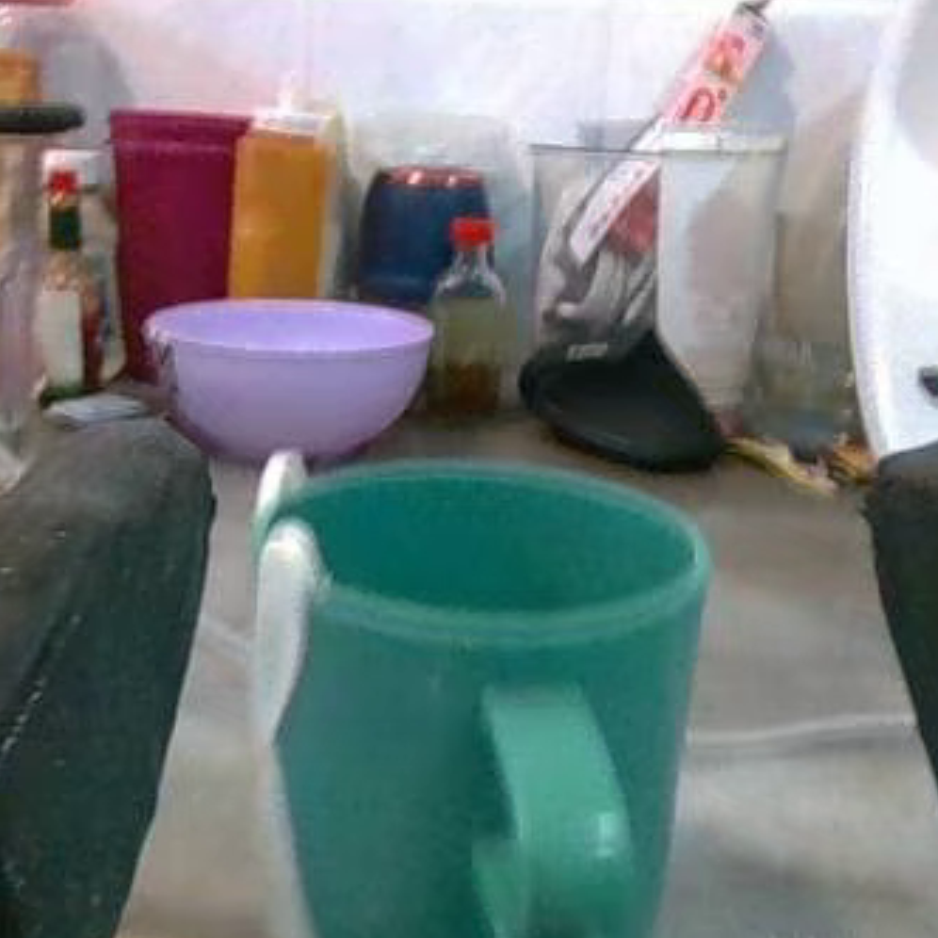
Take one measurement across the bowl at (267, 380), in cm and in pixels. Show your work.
Physical size: about 12.5 cm
Edge pixels: (159, 380), (419, 380)
Size in pixels = 419 - 159 = 260 px
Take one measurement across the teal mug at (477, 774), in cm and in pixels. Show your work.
Physical size: about 7.0 cm
Edge pixels: (276, 766), (674, 782)
Size in pixels = sqrt((674 - 276)^2 + (782 - 766)^2) = 398 px
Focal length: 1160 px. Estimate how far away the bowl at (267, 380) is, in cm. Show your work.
Distance = focal length * physical size / size in pixels = 1160 * 12.5 / 260 = 55.8 cm
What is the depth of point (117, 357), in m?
0.670
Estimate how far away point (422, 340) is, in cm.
57.1
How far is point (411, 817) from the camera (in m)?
0.182
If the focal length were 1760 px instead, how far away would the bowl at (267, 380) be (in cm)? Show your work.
Distance = focal length * physical size / size in pixels = 1760 * 12.5 / 260 = 84.6 cm
